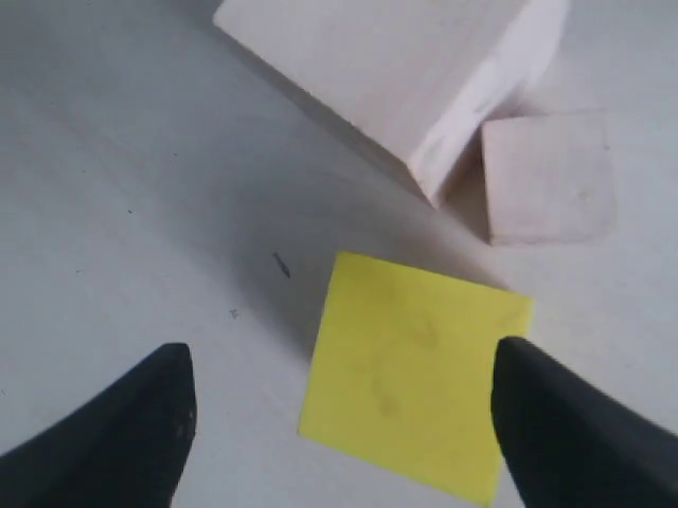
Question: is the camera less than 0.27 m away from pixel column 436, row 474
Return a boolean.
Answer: True

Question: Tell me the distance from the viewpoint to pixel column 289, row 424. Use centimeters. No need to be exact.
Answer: 23 cm or so.

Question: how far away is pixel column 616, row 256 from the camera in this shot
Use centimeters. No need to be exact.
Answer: It's roughly 20 cm from the lens.

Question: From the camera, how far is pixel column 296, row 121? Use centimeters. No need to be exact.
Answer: Close to 24 cm.

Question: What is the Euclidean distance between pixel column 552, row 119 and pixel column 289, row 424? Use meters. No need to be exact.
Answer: About 0.16 m apart.

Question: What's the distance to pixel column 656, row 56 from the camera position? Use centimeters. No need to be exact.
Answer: The camera is 20 cm from pixel column 656, row 56.

